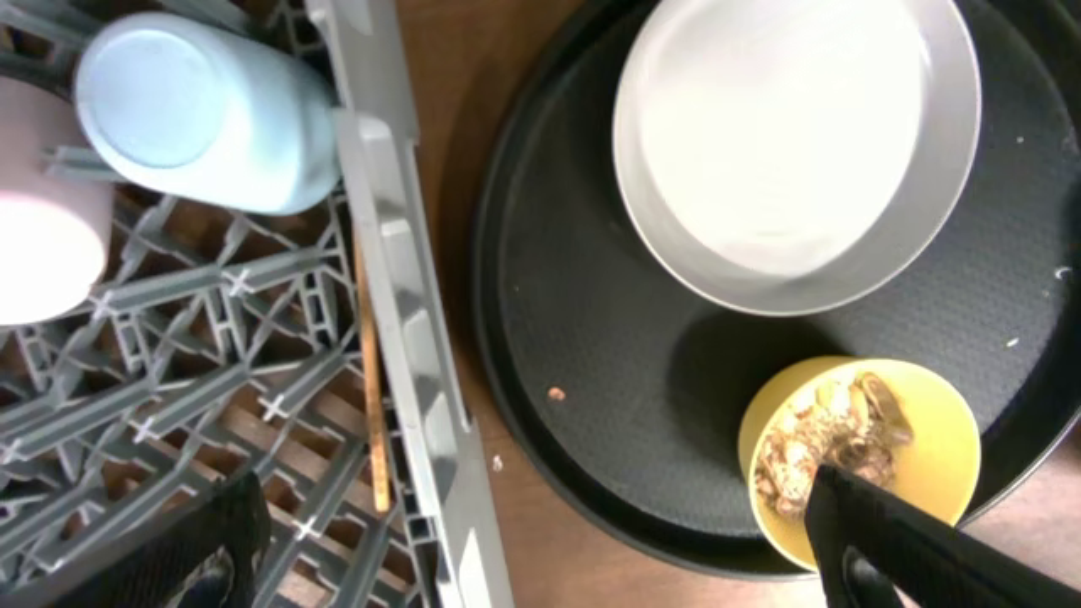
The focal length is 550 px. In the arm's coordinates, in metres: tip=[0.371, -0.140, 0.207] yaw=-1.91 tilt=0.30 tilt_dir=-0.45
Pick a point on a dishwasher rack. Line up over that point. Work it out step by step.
Dishwasher rack: at (406, 304)
Going straight down, the gripper lands at: (527, 307)
Error right in the image ≈ -0.050 m
Error up in the image ≈ 0.013 m
Image right, in the arm's axes = (cos(yaw), sin(yaw)) = (cos(-1.91), sin(-1.91)) = (-0.333, -0.943)
Image up, in the arm's axes = (-sin(yaw), cos(yaw)) = (0.943, -0.333)
Move = error right * image right + error up * image up = -0.050 * (-0.333, -0.943) + 0.013 * (0.943, -0.333) = (0.029, 0.043) m
Target = tip + move = (0.371, -0.140) + (0.029, 0.043) = (0.400, -0.097) m
Distance to move = sqrt(0.029^2 + 0.043^2) = 0.052 m
Lined up before the move (within 0.02 m)? 0.052 >= 0.02, so no
